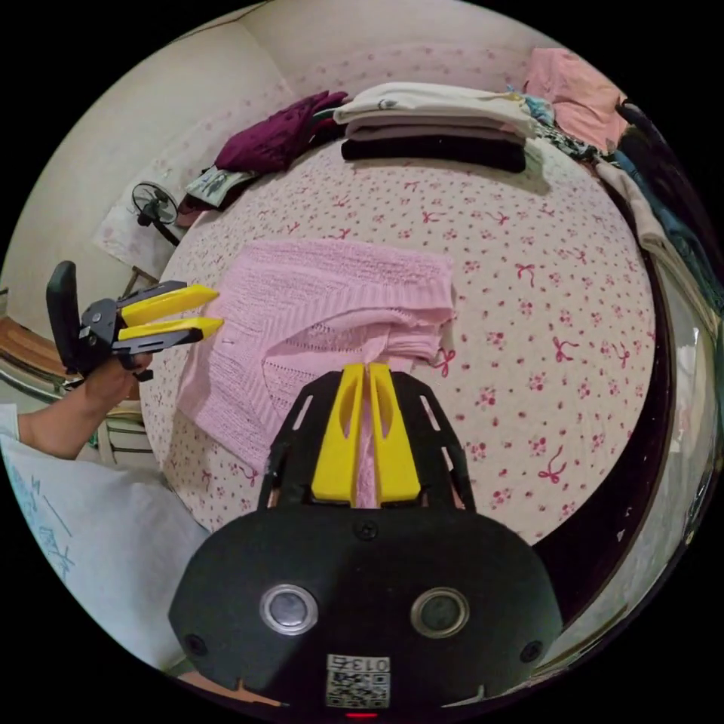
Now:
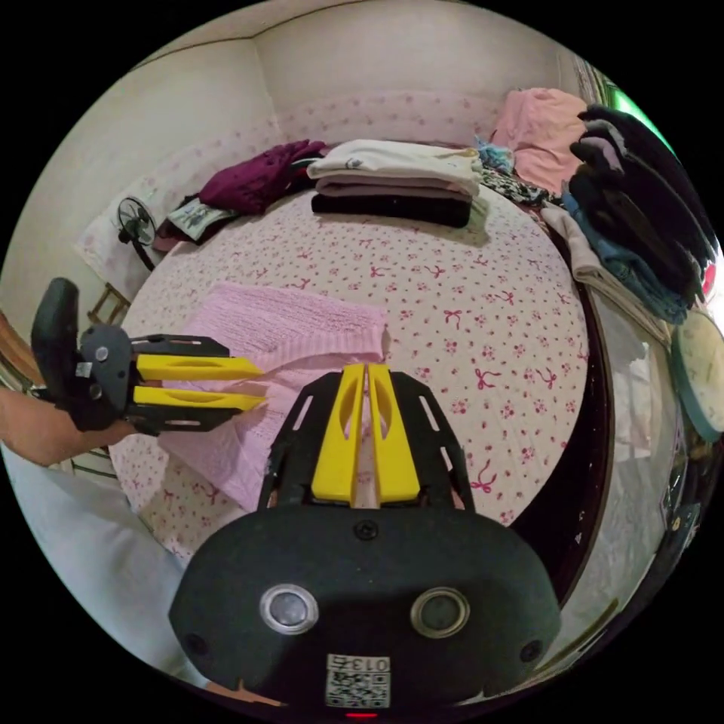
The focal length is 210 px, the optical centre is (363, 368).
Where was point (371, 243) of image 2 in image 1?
[418, 186]
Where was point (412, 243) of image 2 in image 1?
[466, 187]
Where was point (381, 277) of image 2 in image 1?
[437, 222]
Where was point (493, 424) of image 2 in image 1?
[569, 405]
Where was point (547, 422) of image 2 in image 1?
[618, 406]
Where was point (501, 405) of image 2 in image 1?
[579, 382]
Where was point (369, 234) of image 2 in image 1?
[414, 177]
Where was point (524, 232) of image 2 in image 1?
[583, 186]
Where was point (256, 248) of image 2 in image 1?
[284, 203]
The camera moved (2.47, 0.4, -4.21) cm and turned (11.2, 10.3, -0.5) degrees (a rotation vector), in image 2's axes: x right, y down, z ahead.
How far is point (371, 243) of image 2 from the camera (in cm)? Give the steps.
Same point in image 1: (418, 186)
Lens distortion: too large to triangulate
Depth by eye ≈ 37.8 cm
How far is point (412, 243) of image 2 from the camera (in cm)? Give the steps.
Same point in image 1: (466, 187)
Lens distortion: too large to triangulate
Depth by eye ≈ 36.4 cm
